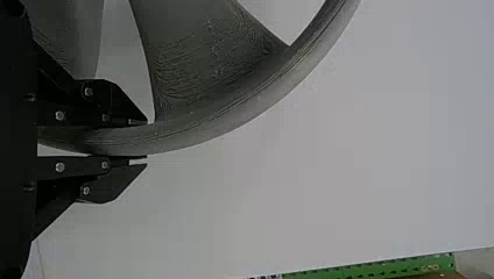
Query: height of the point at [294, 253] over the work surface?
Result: 0 mm
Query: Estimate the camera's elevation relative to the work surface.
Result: 251 mm
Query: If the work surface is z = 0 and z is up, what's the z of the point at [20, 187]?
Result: 183 mm
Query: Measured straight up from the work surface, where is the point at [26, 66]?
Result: 179 mm
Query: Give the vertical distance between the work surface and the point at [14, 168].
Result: 184 mm
